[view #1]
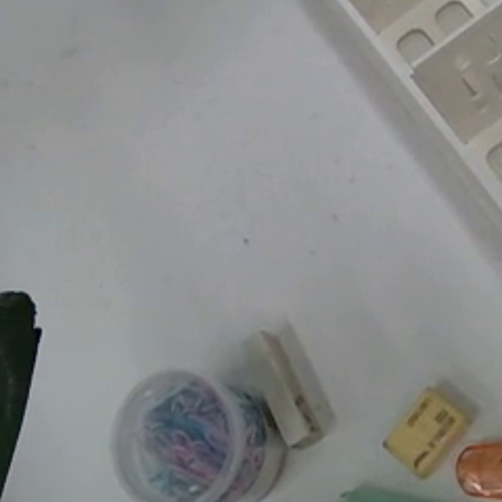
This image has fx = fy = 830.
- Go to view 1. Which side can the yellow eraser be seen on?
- Right.
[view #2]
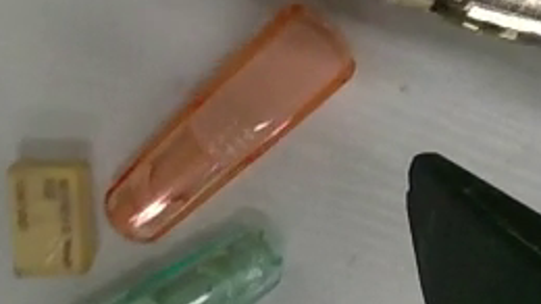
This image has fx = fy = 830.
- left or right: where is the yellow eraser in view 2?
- Left.
